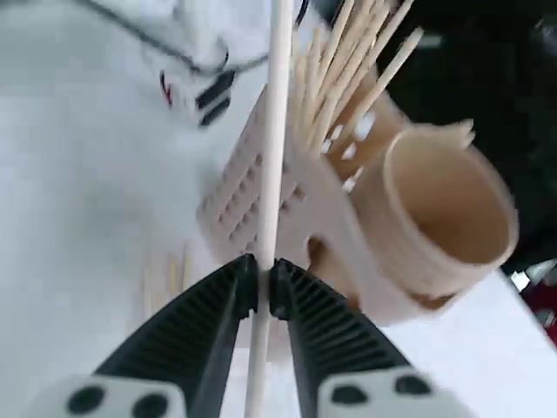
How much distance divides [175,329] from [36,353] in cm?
20.1

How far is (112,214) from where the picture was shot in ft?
0.99

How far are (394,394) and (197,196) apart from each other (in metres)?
0.28

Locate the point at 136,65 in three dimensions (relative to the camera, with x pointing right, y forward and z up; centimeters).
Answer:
(-13.0, 37.5, 13.0)

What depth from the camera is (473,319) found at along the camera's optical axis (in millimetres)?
389

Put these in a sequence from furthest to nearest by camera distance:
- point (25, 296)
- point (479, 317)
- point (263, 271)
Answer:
point (479, 317) > point (25, 296) > point (263, 271)

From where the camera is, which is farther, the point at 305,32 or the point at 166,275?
the point at 305,32

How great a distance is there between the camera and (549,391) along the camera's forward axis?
1.269 ft

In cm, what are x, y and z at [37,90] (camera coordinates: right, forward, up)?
(-19.3, 32.5, 9.3)

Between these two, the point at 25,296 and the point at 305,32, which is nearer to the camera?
the point at 25,296

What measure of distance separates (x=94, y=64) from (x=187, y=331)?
1.099ft

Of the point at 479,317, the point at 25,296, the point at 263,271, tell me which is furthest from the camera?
the point at 479,317

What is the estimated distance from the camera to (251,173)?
0.830 feet

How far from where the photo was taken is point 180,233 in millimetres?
314

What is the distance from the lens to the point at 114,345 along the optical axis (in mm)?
263

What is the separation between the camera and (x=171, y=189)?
0.33 meters

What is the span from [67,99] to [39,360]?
0.670 ft

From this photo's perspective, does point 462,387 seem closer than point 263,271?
No

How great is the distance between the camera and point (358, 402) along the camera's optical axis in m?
0.07

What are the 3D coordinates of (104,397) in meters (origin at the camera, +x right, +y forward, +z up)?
(-0.031, 0.072, -0.035)

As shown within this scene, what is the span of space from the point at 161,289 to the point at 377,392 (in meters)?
0.24

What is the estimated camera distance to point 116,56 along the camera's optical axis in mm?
371

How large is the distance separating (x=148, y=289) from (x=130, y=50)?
233 millimetres
